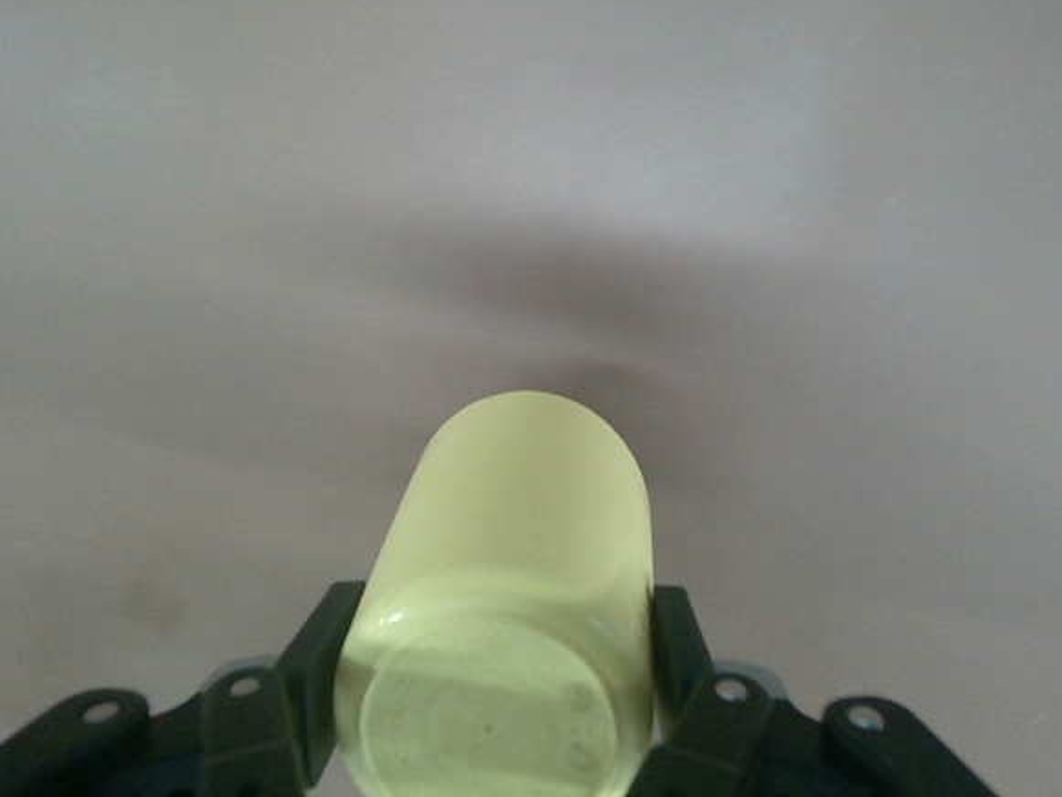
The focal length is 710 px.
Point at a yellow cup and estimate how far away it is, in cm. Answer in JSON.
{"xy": [496, 679], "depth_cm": 11.7}
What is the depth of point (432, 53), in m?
0.30
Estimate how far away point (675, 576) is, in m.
0.34
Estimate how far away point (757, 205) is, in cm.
29.9
